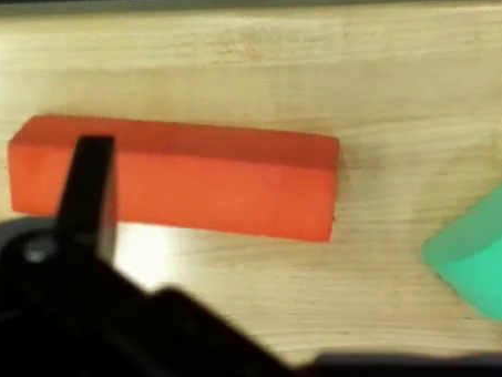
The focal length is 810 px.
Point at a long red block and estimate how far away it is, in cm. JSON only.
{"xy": [207, 179], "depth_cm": 36.2}
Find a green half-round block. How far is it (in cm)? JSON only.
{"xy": [493, 253], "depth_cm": 34.4}
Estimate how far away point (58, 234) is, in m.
0.120
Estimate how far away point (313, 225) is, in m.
0.357
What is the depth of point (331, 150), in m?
0.369
